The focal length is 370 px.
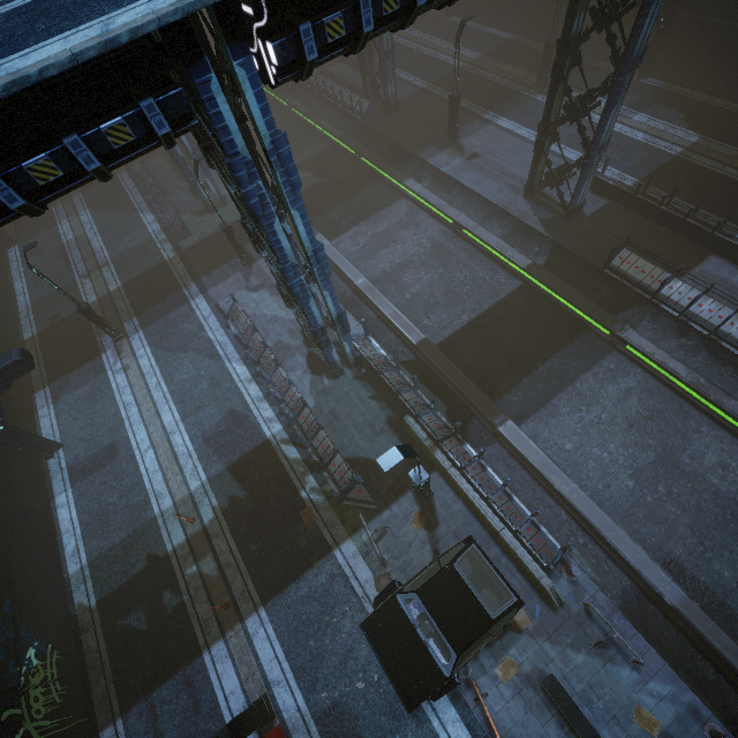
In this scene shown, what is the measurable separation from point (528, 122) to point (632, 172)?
7.14 m

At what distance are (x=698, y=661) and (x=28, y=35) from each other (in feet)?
67.7

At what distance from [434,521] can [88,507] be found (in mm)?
13667

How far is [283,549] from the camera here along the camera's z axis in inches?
508

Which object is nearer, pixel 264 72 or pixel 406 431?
pixel 264 72

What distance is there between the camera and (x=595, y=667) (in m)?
10.2

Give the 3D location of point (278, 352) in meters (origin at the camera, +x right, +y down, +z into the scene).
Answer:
(-4.20, -0.78, 17.11)

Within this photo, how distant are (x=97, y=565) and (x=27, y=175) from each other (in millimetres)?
13652

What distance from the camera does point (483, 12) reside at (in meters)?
29.5

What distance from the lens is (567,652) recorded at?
34.2ft

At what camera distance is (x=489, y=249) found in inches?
761

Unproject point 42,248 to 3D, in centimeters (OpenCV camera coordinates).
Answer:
(-2144, -790, 2420)

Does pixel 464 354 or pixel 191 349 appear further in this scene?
pixel 191 349

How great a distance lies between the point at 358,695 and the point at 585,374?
14.0 m

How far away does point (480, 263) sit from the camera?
19250 millimetres

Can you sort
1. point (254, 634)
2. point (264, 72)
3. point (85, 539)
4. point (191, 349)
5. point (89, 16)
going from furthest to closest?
point (191, 349), point (85, 539), point (254, 634), point (264, 72), point (89, 16)

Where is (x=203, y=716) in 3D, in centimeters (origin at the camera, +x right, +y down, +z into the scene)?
(-492, 1034, 1098)

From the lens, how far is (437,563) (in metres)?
11.0

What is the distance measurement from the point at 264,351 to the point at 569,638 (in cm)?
1465

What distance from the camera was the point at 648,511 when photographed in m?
12.7

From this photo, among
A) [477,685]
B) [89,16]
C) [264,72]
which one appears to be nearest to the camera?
[89,16]

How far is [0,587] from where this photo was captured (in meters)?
11.2

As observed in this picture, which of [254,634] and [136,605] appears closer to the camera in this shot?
[254,634]
